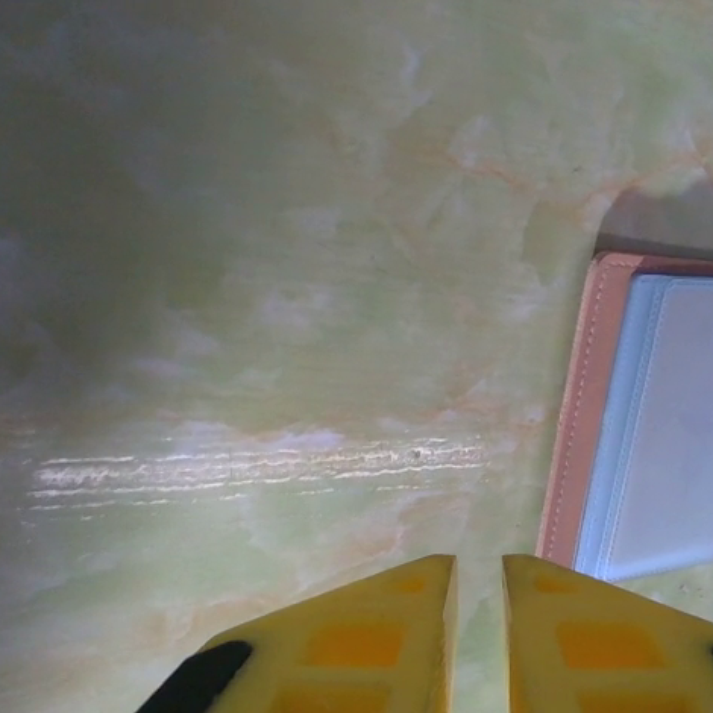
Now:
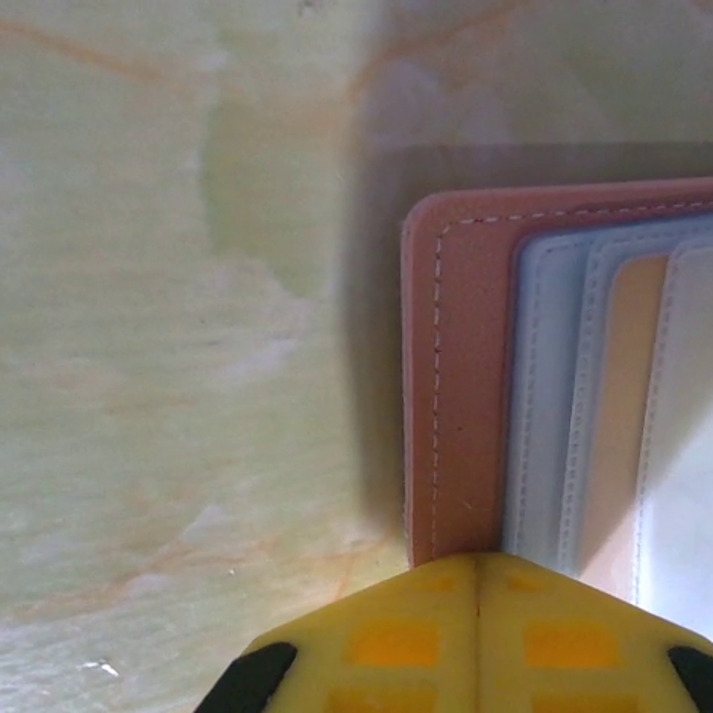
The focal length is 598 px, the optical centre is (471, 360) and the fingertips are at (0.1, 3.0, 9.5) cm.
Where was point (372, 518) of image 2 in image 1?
[542, 408]
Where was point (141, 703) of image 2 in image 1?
[424, 485]
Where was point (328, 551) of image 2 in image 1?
[519, 421]
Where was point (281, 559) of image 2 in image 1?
[500, 419]
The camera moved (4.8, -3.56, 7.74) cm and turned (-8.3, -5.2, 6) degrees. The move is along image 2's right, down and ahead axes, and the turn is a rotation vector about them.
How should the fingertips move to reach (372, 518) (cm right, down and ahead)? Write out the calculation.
In image 1: (542, 408)
Lens distortion: small
With the camera's turn undone = (542, 408) rotated by (8.3, 5.2, -6) degrees = (598, 311)
Parallax in x = 598 - 372 = 226 px
Pixels from centre = 598 - 471 = 127 px
Depth = (focal length * move right - pixels from centre * move ahead) / parallax = (598 * 4.8 - 127 * 7.74) / 226 = (2870.4 - 982.98) / 226 = 1887.42 / 226 = 8.4 cm
Right of the camera = (x - centre x) * depth / focal length = (372 - 471) * 8.4 / 598 = -1.4 cm
Down from the camera = (y - centre y) * depth / focal length = (518 - 360) * 8.4 / 598 = 2.2 cm
Offset = (right, down, depth) - fingertips = (-1.4, 2.2, 8.4) - (0.1, 3.0, 9.5) = (-1.5, -0.8, -1.1) cm
Between the fingers? maybe
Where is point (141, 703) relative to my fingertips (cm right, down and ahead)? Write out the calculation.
In image 1: (424, 485)
Lens distortion: small
With the camera's turn undone = (424, 485) rotated by (8.3, 5.2, -6) degrees = (487, 398)
Parallax in x = 487 - 141 = 346 px
Pixels from centre = 487 - 471 = 16 px
Depth = (focal length * move right - pixels from centre * move ahead) / parallax = (598 * 4.8 - 16 * 7.74) / 346 = (2870.4 - 123.84) / 346 = 2746.56 / 346 = 7.9 cm
Right of the camera = (x - centre x) * depth / focal length = (141 - 471) * 7.9 / 598 = -4.4 cm
Down from the camera = (y - centre y) * depth / focal length = (703 - 360) * 7.9 / 598 = 4.5 cm
Offset = (right, down, depth) - fingertips = (-4.4, 4.5, 7.9) - (0.1, 3.0, 9.5) = (-4.5, 1.5, -1.6) cm
Between the fingers? maybe
